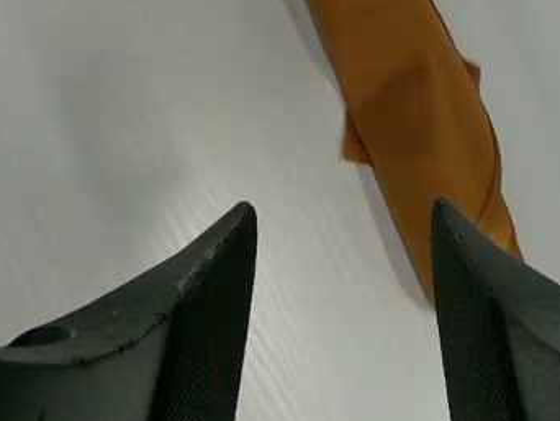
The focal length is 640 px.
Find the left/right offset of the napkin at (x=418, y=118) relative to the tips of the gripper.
31 millimetres to the right
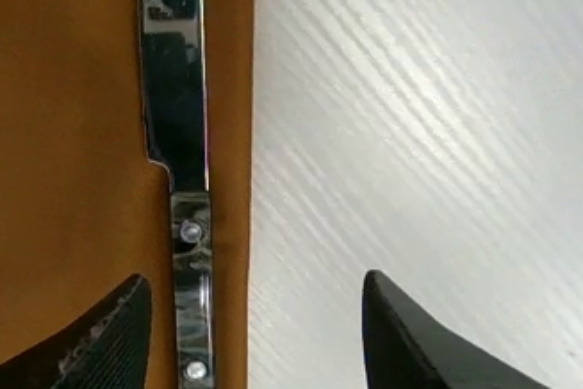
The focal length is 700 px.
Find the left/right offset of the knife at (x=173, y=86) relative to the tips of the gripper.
22 millimetres to the left
